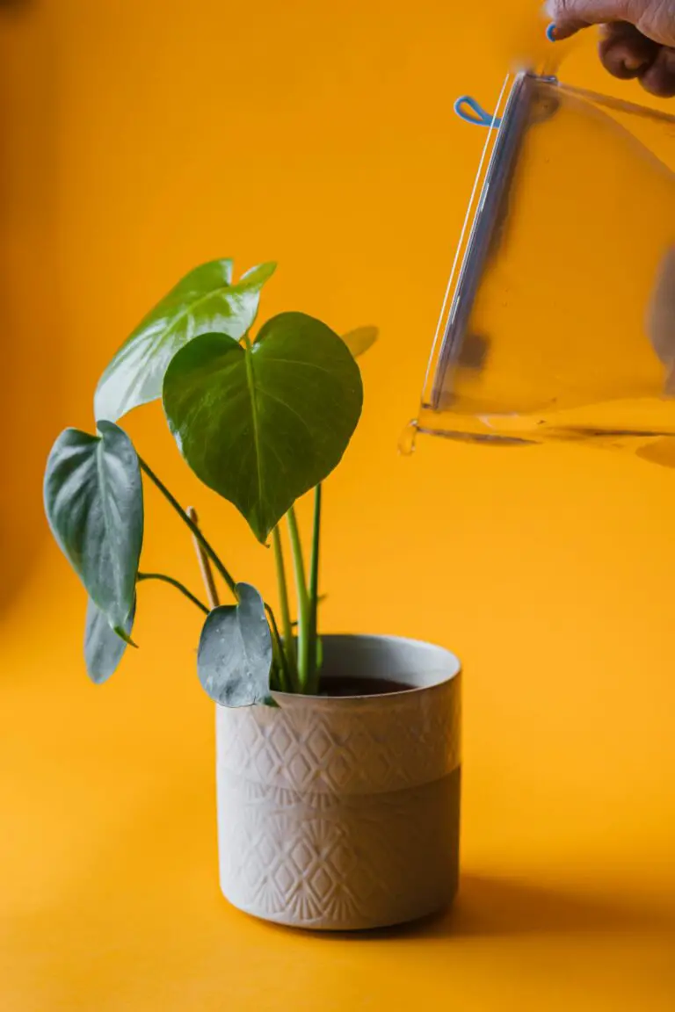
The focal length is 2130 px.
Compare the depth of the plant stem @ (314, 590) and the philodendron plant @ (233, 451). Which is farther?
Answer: plant stem
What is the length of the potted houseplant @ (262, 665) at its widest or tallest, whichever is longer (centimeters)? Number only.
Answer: 35.1
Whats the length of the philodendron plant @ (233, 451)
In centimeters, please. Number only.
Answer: 21.4
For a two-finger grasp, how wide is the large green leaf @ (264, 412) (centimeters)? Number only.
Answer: 9.4
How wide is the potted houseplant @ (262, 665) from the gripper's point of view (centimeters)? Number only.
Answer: 18.8
